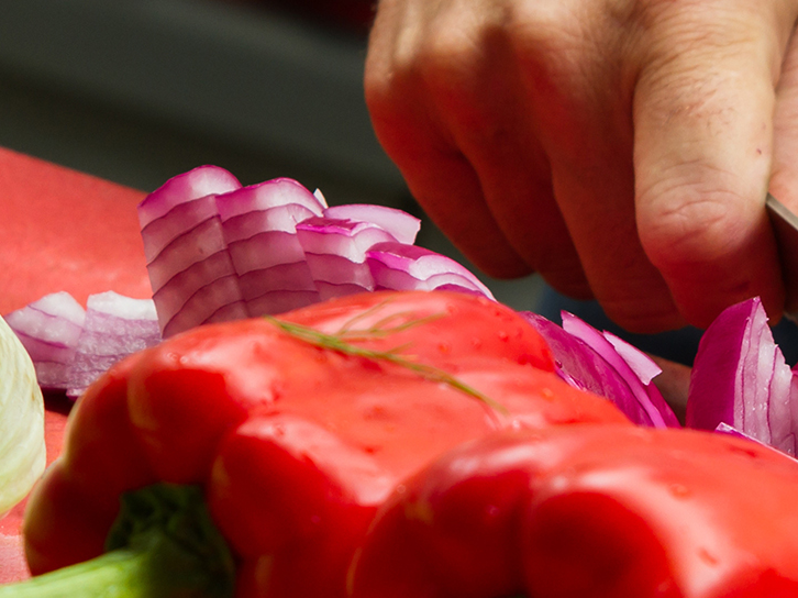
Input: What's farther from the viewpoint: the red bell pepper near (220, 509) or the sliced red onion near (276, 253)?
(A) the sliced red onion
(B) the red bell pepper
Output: (A)
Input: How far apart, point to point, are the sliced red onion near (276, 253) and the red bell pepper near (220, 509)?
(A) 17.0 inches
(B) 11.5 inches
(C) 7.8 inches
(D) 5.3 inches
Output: (D)
